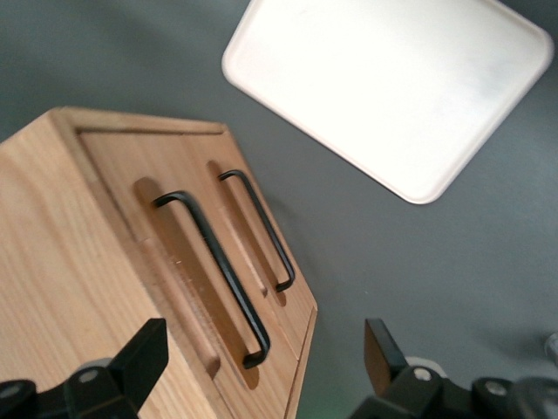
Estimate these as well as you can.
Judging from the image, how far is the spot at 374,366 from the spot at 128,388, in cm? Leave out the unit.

8.4

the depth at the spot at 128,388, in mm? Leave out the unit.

108

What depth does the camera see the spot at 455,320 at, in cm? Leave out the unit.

54.2

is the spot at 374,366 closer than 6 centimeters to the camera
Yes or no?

No

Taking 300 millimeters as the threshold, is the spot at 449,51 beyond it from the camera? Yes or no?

Yes

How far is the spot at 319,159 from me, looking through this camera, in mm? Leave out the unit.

527

